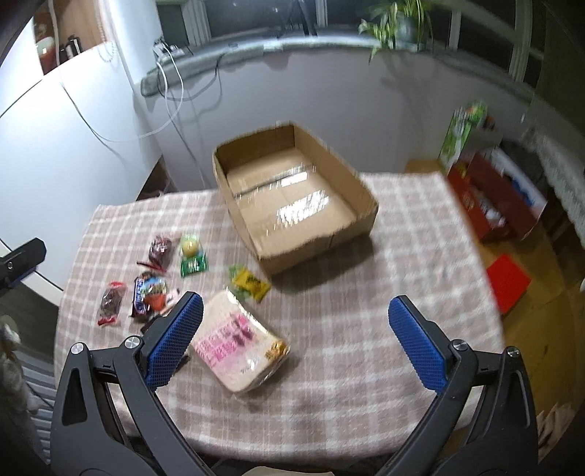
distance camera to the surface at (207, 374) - 21.7 centimeters
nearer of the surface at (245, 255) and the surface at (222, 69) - the surface at (245, 255)
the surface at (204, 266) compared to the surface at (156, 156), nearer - the surface at (204, 266)
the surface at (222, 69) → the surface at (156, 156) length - 41.8 centimeters
